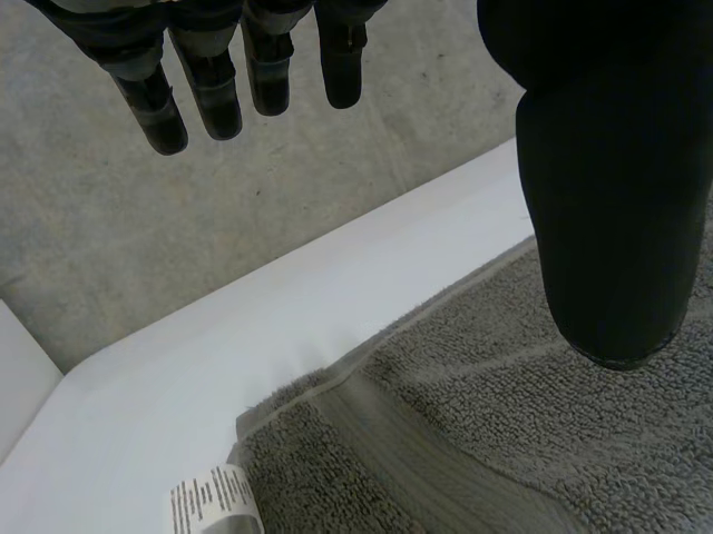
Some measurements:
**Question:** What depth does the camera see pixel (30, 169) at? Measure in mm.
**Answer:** 547

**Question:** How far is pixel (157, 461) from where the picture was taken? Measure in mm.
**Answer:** 338

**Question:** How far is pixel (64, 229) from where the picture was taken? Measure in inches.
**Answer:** 22.6

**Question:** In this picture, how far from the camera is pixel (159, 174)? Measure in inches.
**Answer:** 23.3

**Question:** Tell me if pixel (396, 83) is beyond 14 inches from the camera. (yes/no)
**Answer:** Yes.

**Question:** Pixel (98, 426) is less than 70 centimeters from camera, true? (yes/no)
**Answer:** Yes.

